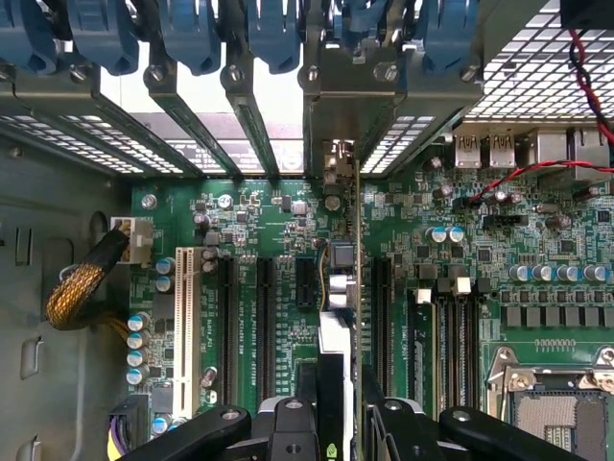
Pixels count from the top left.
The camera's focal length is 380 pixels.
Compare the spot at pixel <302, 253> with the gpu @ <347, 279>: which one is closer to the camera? the gpu @ <347, 279>
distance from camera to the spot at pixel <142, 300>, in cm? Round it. 20 centimetres
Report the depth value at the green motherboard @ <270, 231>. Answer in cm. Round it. 21 centimetres
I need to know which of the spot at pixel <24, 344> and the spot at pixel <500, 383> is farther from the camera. the spot at pixel <500, 383>
